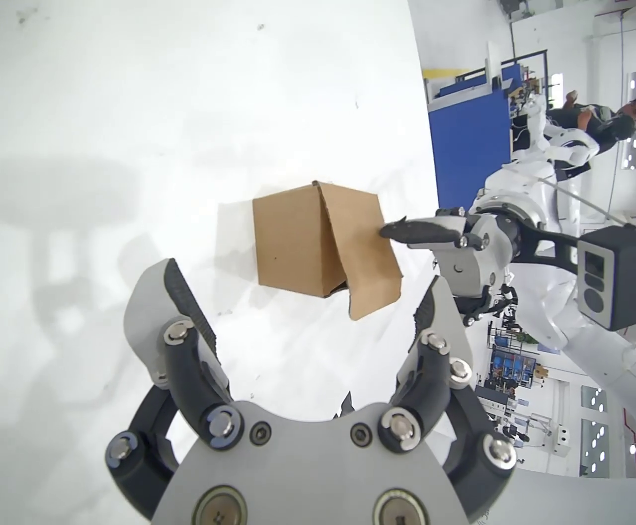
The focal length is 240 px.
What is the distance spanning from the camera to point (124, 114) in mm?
141

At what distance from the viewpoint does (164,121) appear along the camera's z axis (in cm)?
15.8

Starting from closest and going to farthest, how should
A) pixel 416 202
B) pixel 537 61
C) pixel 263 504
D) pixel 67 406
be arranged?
pixel 263 504, pixel 67 406, pixel 416 202, pixel 537 61

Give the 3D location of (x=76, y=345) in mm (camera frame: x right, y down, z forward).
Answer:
(-141, 47, 135)

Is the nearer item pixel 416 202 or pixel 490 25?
pixel 416 202

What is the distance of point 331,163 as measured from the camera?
0.290 metres

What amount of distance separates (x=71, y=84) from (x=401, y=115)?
0.455 m

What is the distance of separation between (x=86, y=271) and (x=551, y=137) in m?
2.651

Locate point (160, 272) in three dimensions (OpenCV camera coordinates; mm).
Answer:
(-56, 1, 89)

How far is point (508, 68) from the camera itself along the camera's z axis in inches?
76.02

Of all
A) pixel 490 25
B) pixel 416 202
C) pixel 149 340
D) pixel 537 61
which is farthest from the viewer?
pixel 490 25

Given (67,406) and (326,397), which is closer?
(67,406)

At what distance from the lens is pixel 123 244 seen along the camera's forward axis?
0.149 m

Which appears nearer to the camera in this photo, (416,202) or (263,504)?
(263,504)

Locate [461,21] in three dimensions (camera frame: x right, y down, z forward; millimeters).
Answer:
(2115, -3448, 2968)

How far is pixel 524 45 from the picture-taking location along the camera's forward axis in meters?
4.594

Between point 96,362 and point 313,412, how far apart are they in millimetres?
252

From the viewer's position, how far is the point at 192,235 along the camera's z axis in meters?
0.180

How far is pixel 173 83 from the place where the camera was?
159 mm

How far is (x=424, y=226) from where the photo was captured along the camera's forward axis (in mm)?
193

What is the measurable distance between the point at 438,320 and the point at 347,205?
119 mm

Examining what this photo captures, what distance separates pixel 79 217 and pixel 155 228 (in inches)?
1.62

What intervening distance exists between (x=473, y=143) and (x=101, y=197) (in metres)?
1.142
